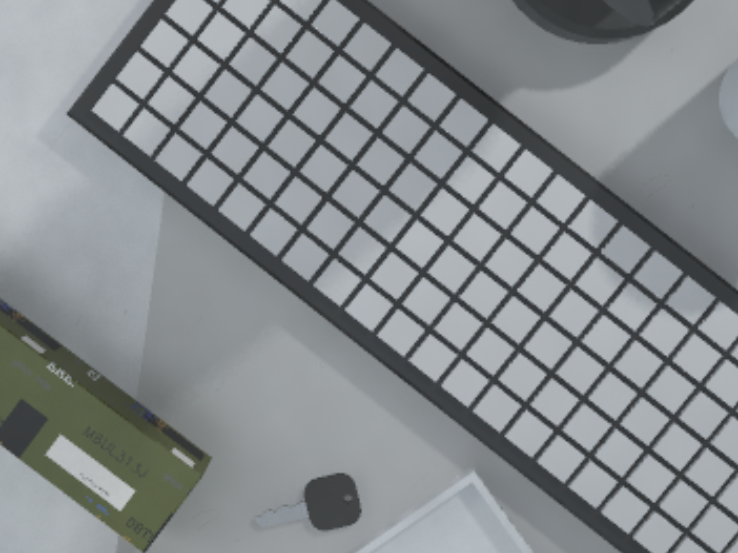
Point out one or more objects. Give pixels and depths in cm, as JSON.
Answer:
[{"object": "box", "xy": [22, 387], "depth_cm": 59.3}, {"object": "keyboard", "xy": [516, 291], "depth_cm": 61.5}, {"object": "key", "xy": [320, 505], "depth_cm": 63.5}]

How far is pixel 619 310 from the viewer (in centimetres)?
61.3

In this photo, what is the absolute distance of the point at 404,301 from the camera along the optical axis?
612 mm

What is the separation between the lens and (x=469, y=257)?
0.61 metres

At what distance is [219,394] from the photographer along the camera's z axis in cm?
63.3

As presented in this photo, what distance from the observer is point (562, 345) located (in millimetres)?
614
